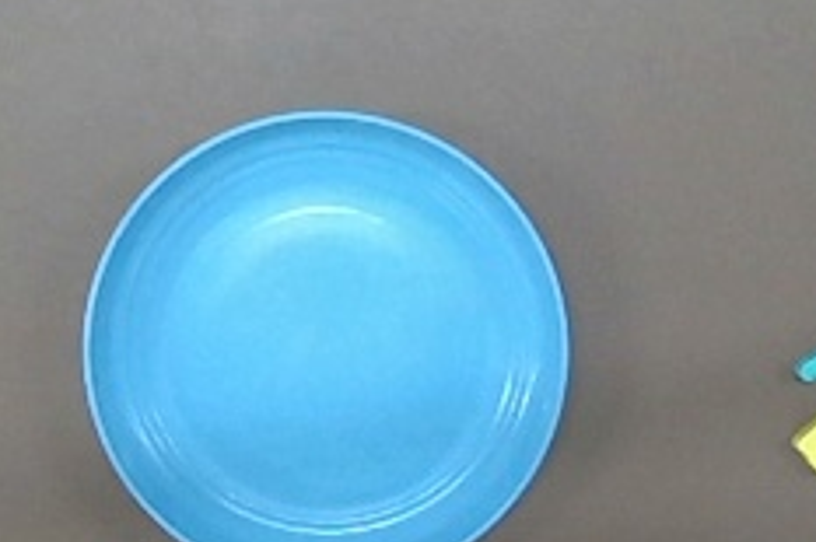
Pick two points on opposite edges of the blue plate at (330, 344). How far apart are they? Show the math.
Real size ≈ 19.8 cm
Edges: (82, 351), (569, 351)
Size in pixels = 569 - 82 = 487 px
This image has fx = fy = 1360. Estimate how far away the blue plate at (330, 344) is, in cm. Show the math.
Depth = focal length × real size / size in pixels = 1360 × 19.8 / 487 = 55.3 cm
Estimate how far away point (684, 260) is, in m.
0.569
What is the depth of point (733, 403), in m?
0.575
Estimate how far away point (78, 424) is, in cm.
58.2
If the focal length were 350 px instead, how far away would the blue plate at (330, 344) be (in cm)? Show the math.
Depth = focal length × real size / size in pixels = 350 × 19.8 / 487 = 14.2 cm
